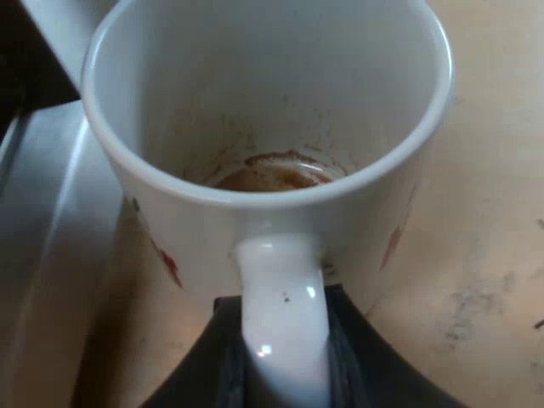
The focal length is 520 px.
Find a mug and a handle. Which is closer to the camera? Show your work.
Mug: at (197, 87), depth ~ 15.9 cm
Handle: at (284, 306), depth ~ 9.6 cm
Compare the depths: 9.6 < 15.9
Closer to the camera: handle
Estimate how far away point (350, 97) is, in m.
0.16
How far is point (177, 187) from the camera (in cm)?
10.3
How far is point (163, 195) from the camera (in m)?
0.11
